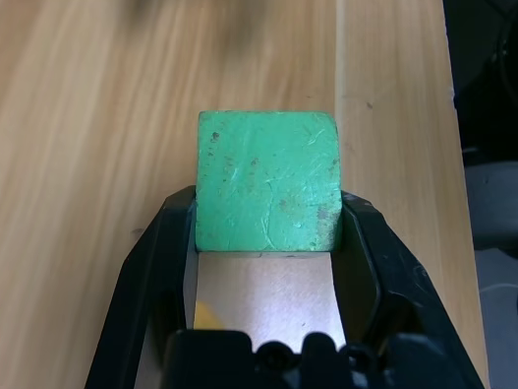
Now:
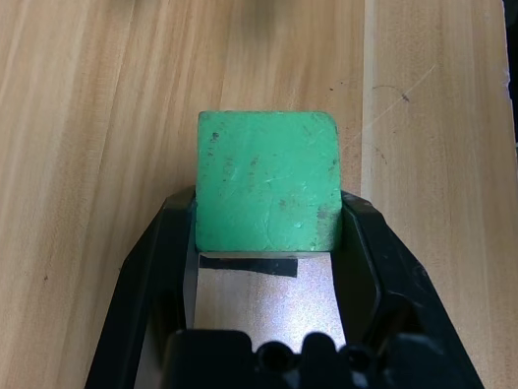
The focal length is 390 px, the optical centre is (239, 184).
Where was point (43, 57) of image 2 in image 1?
[75, 65]
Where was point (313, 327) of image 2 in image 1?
[292, 282]
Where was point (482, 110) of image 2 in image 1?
[432, 116]
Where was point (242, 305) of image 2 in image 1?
[233, 263]
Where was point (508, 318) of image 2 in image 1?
[454, 279]
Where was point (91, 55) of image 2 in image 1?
[115, 65]
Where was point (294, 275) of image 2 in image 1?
hidden
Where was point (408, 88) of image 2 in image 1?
[372, 97]
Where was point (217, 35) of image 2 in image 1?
[217, 53]
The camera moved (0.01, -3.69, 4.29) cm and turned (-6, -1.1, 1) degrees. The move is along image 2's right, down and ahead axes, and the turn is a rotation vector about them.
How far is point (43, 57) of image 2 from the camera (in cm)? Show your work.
Same point in image 1: (75, 65)
Lens distortion: small
With the camera's turn undone = (75, 65) rotated by (6, 1.1, -1) degrees = (75, 23)
Shift in y = 23 - 57 = -34 px
Pixels from centre = 23 - 184 = -161 px
Depth = (focal length * move down - pixels from centre * move ahead) / shift = (390 * (-3.69) - (-161) * 4.29) / (-34) = (-1439.1 - (-690.69)) / (-34) = -748.41 / (-34) = 22.0 cm
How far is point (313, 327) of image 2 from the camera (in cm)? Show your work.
Same point in image 1: (292, 282)
Lens distortion: small
With the camera's turn undone = (292, 282) rotated by (6, 1.1, -1) degrees = (300, 239)
Shift in y = 239 - 327 = -88 px
Pixels from centre = 239 - 184 = 55 px
Depth = (focal length * move down - pixels from centre * move ahead) / shift = (390 * (-3.69) - 55 * 4.29) / (-88) = (-1439.1 - 235.95) / (-88) = -1675.05 / (-88) = 19.0 cm
